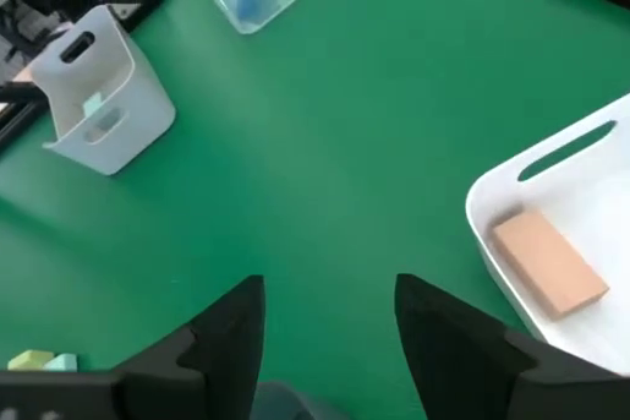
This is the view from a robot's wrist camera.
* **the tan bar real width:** 1.3 inches
